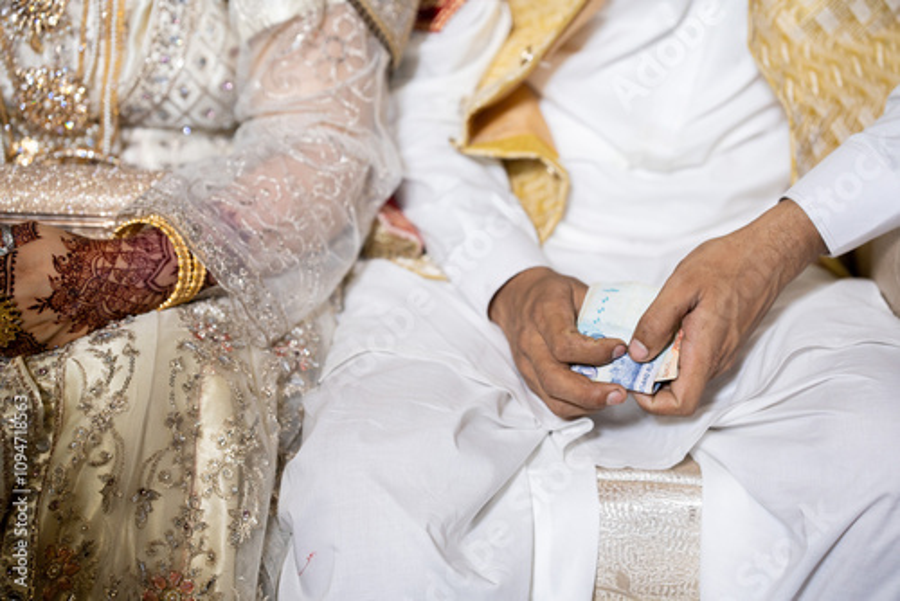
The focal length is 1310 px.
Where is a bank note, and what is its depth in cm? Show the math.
Location: (621, 324)
Edges: (600, 285), (650, 393)
Size in the image = sqrt((650 - 600)^2 + (393 - 285)^2) = 119 px
Physical size ≈ 7.3 cm
Distance = focal length * physical size / size in the image = 1310 * 7.3 / 119 = 80.4 cm
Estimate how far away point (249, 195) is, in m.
0.850
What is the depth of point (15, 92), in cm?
89.2
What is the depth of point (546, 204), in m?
0.982
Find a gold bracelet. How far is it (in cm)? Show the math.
Location: (180, 252)
Edges: (143, 216), (195, 296)
Size in the image = sqrt((195 - 143)^2 + (296 - 216)^2) = 95 px
Physical size ≈ 5.9 cm
Distance = focal length * physical size / size in the image = 1310 * 5.9 / 95 = 81.4 cm
